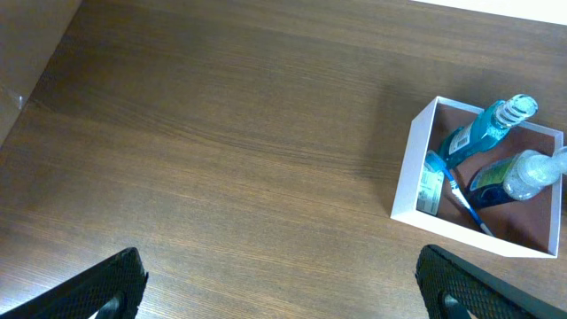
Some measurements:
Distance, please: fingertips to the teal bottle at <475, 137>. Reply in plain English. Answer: The Euclidean distance from the gripper fingertips to the teal bottle at <475, 137> is 0.420 metres.
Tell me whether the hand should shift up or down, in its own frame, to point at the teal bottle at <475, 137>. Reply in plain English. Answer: In the end effector's frame, the vertical direction toward the teal bottle at <475, 137> is down.
